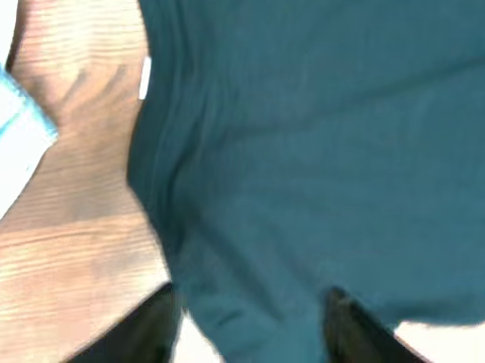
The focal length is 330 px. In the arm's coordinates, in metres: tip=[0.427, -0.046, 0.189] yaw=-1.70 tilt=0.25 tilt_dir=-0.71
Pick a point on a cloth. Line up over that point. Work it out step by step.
Cloth: pixel (351, 164)
Spot straight below the gripper: (220, 165)
Error right in the picture ≈ 0.118 m
Error up in the picture ≈ -0.002 m
Picture right, in the arm's axes = (cos(yaw), sin(yaw)) = (cos(-1.70), sin(-1.70)) = (-0.129, -0.992)
Picture up, in the arm's axes = (-sin(yaw), cos(yaw)) = (0.992, -0.129)
Move = error right × picture right + error up × picture up = 0.118 × (-0.129, -0.992) + (-0.002) × (0.992, -0.129) = (-0.017, -0.117) m
New position = tip + move = (0.427, -0.046) + (-0.017, -0.117) = (0.410, -0.163) m
Distance to move = √((-0.017)² + (-0.117)²) = 0.118 m
Lined up before moving (within 0.02 m)? 0.118 ≥ 0.02, so no
